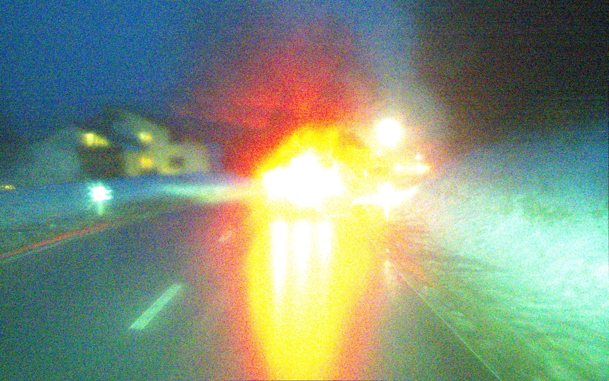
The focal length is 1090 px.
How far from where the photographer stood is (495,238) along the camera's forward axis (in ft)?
62.5

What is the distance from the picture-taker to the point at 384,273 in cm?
3163

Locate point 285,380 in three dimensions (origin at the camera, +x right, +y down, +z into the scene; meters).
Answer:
(-0.12, 1.39, 7.84)

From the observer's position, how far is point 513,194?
21751 mm

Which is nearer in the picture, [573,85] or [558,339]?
[558,339]

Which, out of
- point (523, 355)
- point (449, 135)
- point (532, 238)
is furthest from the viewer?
point (449, 135)

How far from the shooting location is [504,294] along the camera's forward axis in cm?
1234

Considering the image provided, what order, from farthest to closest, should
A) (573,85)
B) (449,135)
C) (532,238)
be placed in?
(449,135) > (573,85) > (532,238)

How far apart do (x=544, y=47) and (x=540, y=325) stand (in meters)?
20.9

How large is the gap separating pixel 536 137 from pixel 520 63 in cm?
464

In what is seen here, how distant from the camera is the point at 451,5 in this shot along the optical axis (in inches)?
1463

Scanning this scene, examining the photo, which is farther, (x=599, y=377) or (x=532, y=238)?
(x=532, y=238)

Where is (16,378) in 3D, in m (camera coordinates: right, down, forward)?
(-2.05, 1.36, 7.77)

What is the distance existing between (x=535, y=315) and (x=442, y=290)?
10.4 feet

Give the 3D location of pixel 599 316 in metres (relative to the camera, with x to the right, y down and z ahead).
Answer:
(2.88, 1.25, 10.53)

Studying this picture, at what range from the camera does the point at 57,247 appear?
20.0 m

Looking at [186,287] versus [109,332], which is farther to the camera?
[186,287]

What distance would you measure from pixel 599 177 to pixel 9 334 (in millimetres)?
9944

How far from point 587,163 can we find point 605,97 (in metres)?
4.00

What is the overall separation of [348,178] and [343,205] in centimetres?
143

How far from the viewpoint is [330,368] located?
8.26 m

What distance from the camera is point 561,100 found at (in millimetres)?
25944

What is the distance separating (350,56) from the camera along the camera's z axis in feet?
102
